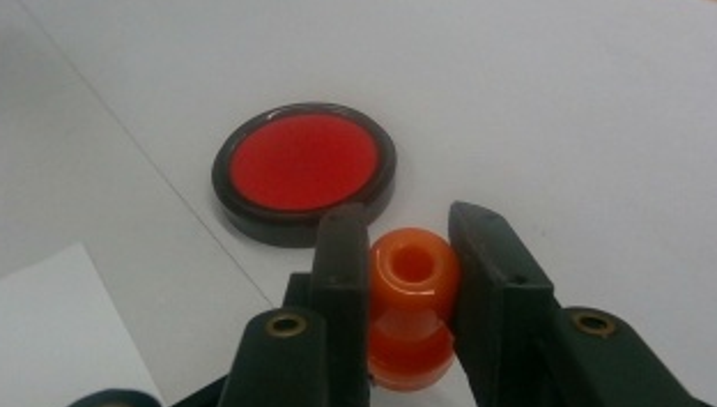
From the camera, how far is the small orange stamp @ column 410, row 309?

That's 8.8 centimeters.

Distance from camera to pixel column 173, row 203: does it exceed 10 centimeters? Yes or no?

yes

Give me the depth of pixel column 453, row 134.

Close to 21.3 centimeters.

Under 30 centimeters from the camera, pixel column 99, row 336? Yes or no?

yes

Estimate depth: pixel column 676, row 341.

I'd estimate 14.2 centimeters.

